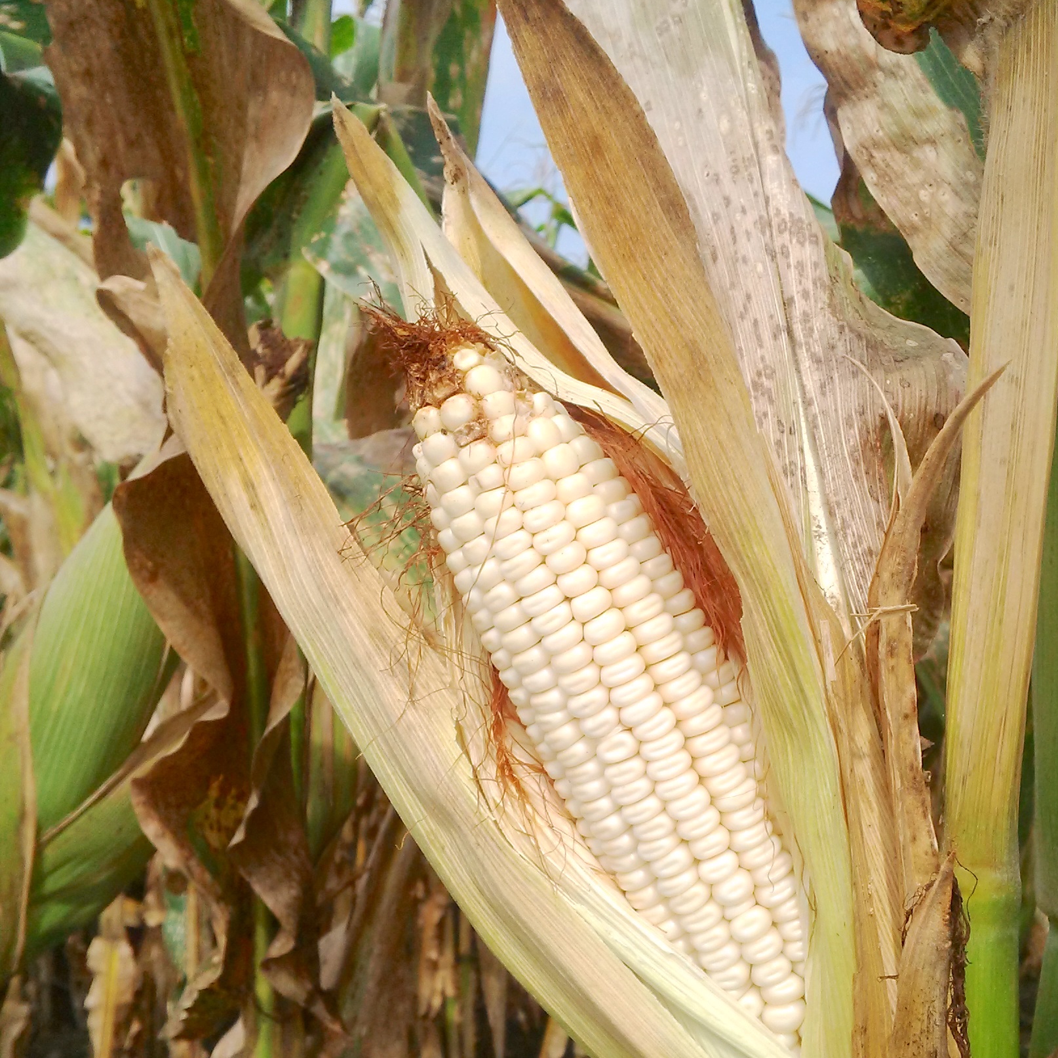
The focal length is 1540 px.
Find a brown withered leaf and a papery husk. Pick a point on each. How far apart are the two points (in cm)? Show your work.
Brown withered leaf: at (216, 760), depth ~ 45.4 cm
Papery husk: at (459, 811), depth ~ 33.5 cm
Gap across the image ~ 8.5 cm
Depth gap = 45.4 - 33.5 = 11.9 cm
Distance = sqrt(gap across the image**2 + depth gap**2) = sqrt(8.5**2 + 11.9**2) = 14.6 cm
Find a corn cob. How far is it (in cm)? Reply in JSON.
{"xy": [617, 681], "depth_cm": 32.6}
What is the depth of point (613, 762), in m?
0.329
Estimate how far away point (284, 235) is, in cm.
47.6
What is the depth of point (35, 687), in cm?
44.7
